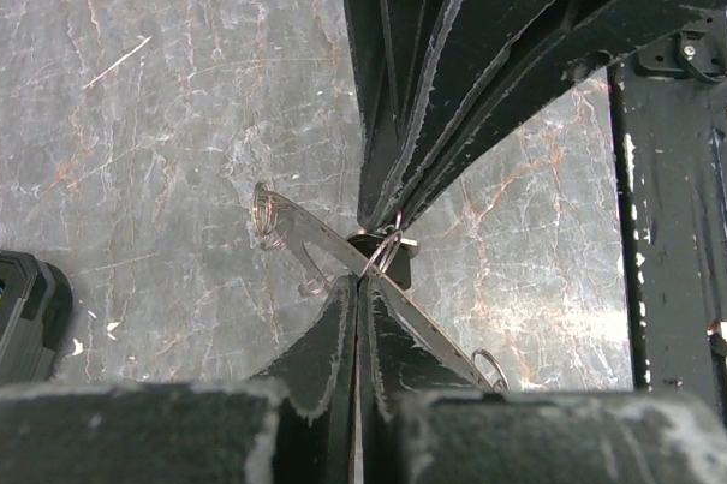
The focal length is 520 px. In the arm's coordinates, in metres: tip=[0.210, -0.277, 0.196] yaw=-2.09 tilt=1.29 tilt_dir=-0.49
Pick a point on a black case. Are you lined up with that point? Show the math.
Black case: pixel (11, 358)
Going straight down, the gripper lands at: (390, 372)
Offset right in the image ≈ -0.206 m
Offset up in the image ≈ 0.003 m
Image right, in the arm's axes = (cos(yaw), sin(yaw)) = (cos(-2.09), sin(-2.09)) = (-0.496, -0.868)
Image up, in the arm's axes = (-sin(yaw), cos(yaw)) = (0.868, -0.496)
Move = offset right × image right + offset up × image up = -0.206 × (-0.496, -0.868) + 0.003 × (0.868, -0.496) = (0.105, 0.177) m
New position = tip + move = (0.210, -0.277) + (0.105, 0.177) = (0.315, -0.100) m
Length of the move = √(0.105² + 0.177²) = 0.206 m
Lined up (within 0.02 m)? 0.206 ≥ 0.02, so no
